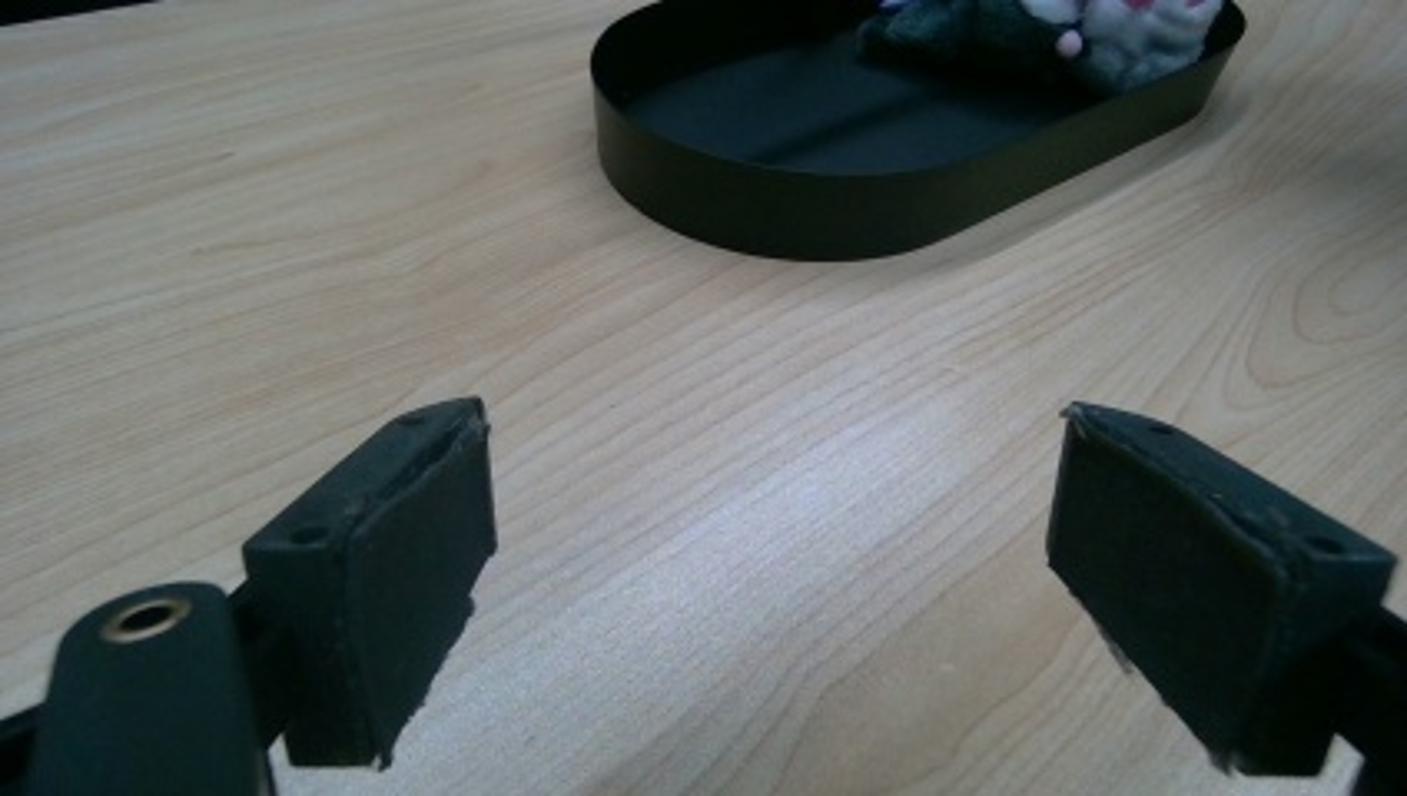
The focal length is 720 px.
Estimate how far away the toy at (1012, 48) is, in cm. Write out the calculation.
True size ≈ 13.4 cm
Opposite edges: (861, 48), (1199, 48)
Size in the image = 1199 - 861 = 338 px
Depth = focal length · true size / size in the image = 720 · 13.4 / 338 = 28.5 cm
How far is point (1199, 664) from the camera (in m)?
0.071
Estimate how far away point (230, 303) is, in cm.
20.7
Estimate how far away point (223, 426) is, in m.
0.177
